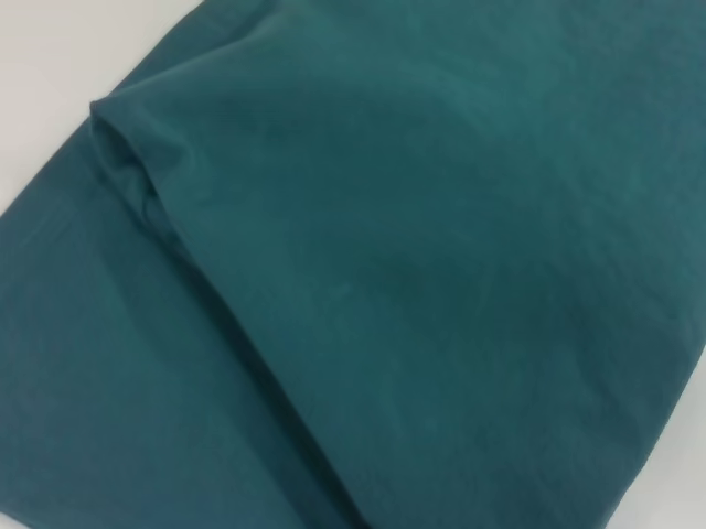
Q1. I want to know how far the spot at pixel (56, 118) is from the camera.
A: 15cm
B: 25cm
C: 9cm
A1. B

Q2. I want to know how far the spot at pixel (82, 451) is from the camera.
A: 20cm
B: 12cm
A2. A

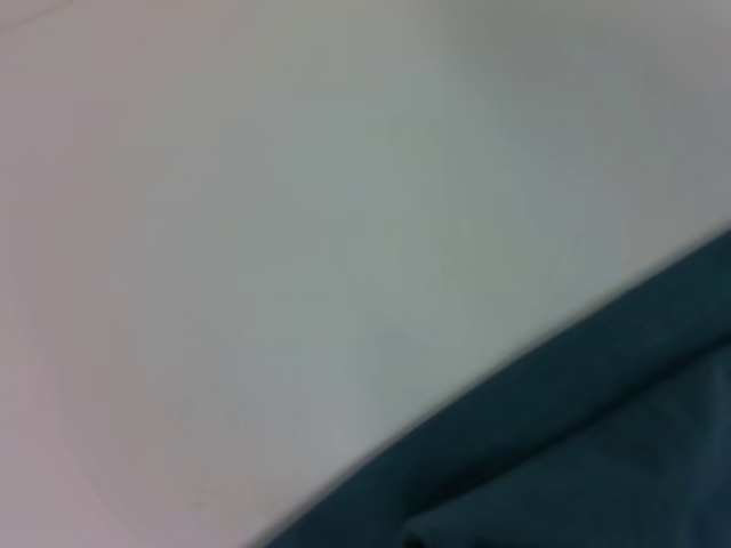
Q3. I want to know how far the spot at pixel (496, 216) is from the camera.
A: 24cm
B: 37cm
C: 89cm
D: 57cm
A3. A

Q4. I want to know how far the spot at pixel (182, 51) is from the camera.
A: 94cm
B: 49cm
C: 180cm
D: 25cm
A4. D

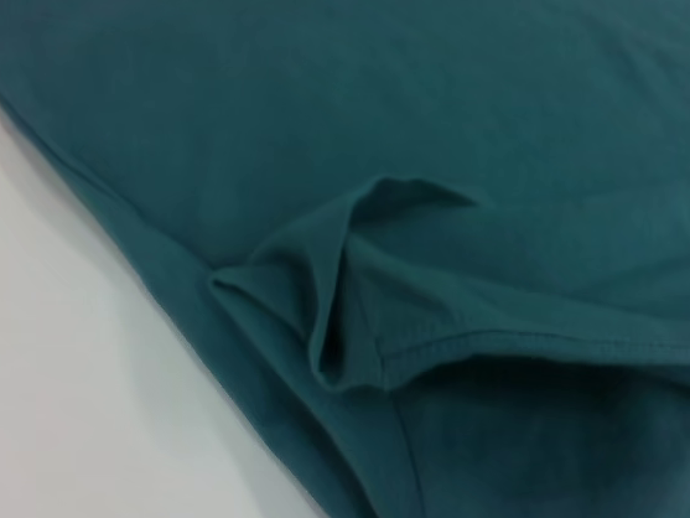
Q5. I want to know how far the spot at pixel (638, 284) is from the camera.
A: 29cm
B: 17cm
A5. A

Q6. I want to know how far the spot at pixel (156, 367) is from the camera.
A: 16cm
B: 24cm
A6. B

